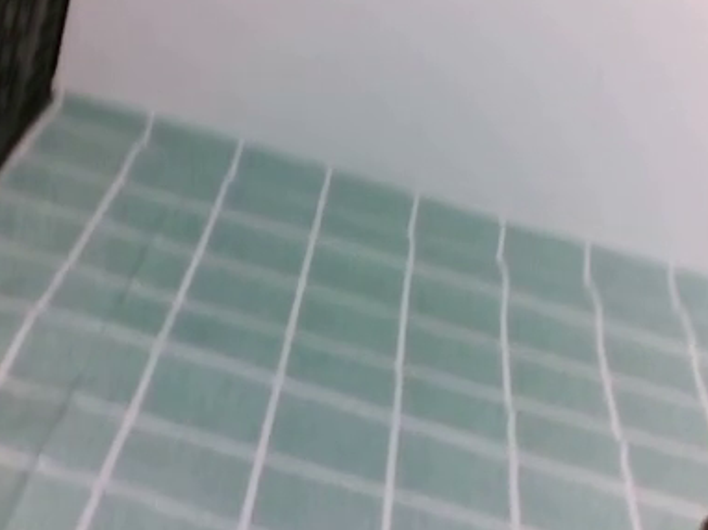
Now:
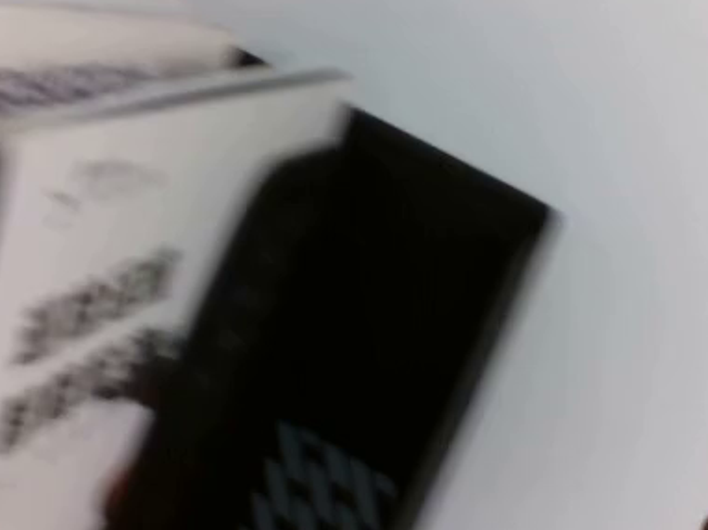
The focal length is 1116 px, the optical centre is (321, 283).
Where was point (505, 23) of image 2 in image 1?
out of view
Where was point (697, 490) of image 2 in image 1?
out of view
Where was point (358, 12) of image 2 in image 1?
out of view
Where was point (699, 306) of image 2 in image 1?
out of view
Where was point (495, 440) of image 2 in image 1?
out of view
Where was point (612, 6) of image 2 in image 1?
out of view
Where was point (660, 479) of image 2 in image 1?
out of view
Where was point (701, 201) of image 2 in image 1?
out of view
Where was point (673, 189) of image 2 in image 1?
out of view
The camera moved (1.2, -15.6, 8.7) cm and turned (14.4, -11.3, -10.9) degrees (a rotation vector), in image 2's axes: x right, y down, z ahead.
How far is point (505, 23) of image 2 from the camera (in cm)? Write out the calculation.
Match in image 1: out of view, so can't triangulate
Depth ≈ 38.2 cm
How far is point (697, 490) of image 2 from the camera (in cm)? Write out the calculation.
Match in image 1: out of view, so can't triangulate
Depth ≈ 40.0 cm
